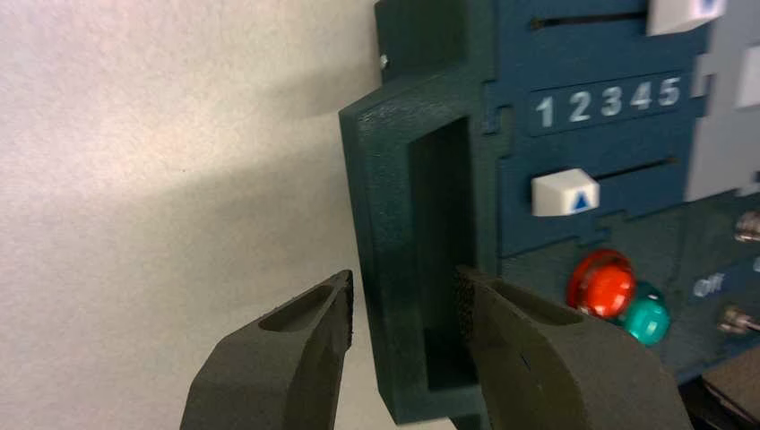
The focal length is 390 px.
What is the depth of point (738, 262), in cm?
19.3
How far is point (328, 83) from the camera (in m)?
0.188
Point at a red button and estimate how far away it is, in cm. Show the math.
Position in the image: (602, 282)
Edges: (575, 271), (633, 295)
Size in the image = sqrt((633 - 575)**2 + (295 - 271)**2) = 63 px
True size ~ 2.6 cm
Depth = focal length * true size / size in the image = 390 * 2.6 / 63 = 16.1 cm
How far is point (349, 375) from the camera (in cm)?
24.0
